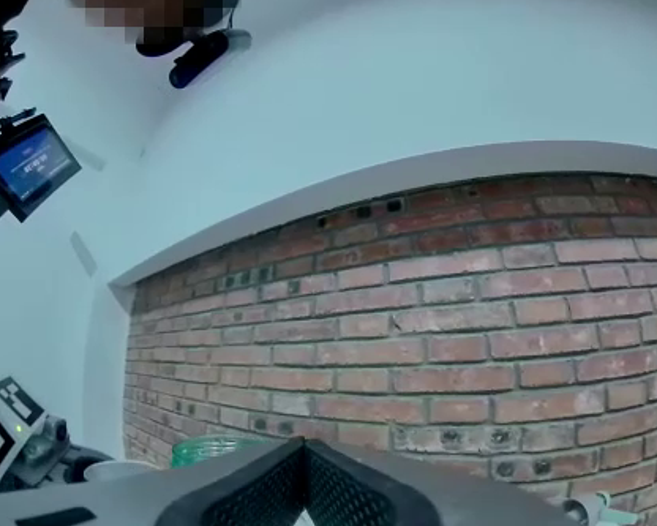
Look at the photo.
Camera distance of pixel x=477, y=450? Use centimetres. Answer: 31.8 cm
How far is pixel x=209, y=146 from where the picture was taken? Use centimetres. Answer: 86.6 cm
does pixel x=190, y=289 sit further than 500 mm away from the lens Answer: yes
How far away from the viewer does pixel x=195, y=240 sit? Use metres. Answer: 0.700 m
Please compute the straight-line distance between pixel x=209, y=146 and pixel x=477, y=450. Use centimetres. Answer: 122.7 cm
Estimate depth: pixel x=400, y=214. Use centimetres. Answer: 59.0 cm
